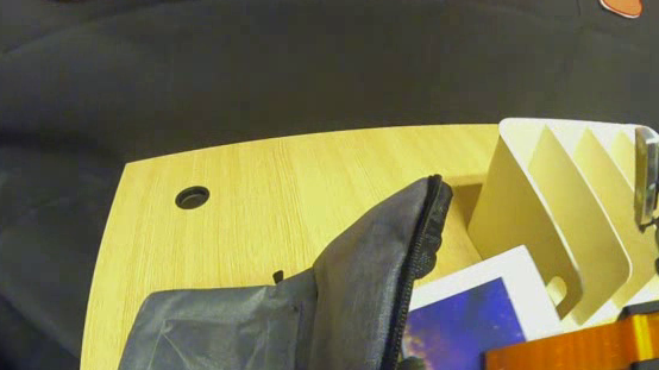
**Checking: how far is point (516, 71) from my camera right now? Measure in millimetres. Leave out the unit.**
653

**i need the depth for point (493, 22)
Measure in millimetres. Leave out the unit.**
576

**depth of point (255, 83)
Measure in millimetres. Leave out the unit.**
587

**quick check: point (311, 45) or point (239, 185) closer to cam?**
point (311, 45)

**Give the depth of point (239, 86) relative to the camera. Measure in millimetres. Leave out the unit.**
584

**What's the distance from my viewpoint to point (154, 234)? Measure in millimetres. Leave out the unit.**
567

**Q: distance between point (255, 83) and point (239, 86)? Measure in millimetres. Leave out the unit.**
25

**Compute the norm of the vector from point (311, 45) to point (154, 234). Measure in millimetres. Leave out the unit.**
416

